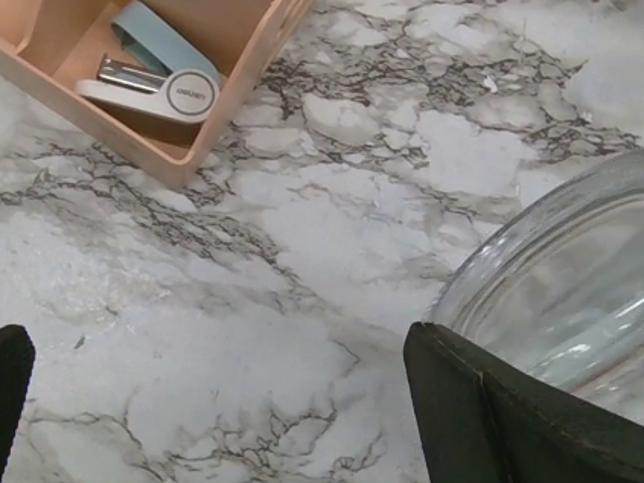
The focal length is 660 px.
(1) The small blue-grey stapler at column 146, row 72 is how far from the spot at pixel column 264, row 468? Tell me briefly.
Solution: Roughly 185 millimetres.
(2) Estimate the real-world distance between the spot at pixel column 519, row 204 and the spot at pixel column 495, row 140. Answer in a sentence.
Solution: I get 35 millimetres.
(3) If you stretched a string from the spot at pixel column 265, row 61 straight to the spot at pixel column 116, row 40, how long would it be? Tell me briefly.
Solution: About 72 millimetres.
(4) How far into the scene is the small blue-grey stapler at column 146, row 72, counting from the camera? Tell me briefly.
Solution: Close to 287 millimetres.
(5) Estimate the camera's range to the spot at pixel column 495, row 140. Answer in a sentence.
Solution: The spot at pixel column 495, row 140 sits about 349 millimetres away.
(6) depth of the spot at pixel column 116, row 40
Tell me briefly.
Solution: 305 millimetres, roughly.
